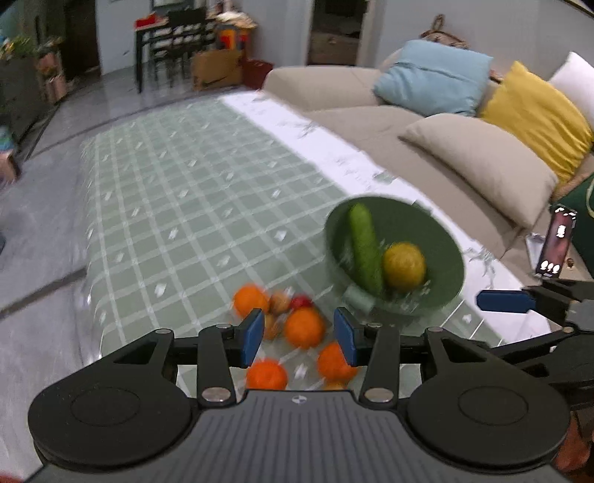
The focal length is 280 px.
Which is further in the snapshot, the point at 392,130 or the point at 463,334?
the point at 392,130

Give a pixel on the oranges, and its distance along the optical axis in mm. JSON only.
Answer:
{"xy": [304, 327], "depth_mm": 290}

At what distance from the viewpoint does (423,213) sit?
38.0cm

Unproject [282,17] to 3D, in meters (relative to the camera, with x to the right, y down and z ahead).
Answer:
(-0.137, -2.000, 1.786)

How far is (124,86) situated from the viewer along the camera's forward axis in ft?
8.130

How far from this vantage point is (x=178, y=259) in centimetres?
37.9

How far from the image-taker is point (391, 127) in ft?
2.506

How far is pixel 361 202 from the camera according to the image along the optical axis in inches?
15.18

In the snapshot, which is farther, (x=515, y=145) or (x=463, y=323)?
(x=515, y=145)

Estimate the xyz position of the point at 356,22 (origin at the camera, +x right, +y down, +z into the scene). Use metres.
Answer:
(0.964, -3.718, 3.368)

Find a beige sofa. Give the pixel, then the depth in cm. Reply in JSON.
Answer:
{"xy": [371, 123], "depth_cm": 77.7}

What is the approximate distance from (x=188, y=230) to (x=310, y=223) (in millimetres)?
198

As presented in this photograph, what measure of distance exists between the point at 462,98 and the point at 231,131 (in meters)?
0.829

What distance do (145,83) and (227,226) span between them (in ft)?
10.694

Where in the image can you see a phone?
(555, 242)

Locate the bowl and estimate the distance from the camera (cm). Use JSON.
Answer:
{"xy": [438, 238], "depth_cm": 36.6}

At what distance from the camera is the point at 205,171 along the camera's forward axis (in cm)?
53.0

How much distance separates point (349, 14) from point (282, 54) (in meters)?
2.818

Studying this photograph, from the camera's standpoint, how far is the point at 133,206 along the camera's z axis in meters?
0.445

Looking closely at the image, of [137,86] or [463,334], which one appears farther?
[137,86]

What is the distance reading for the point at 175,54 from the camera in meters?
2.228
